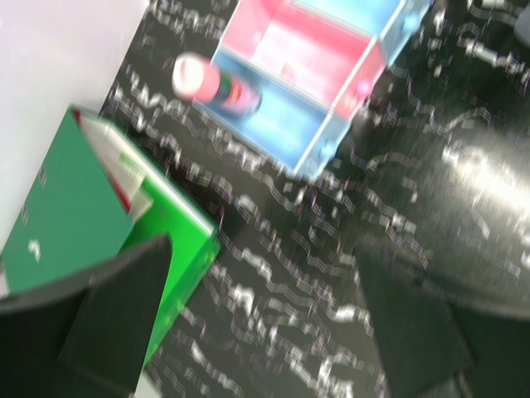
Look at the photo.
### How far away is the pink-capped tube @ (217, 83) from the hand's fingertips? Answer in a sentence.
The pink-capped tube @ (217, 83) lies roughly 24.8 cm from the fingertips.

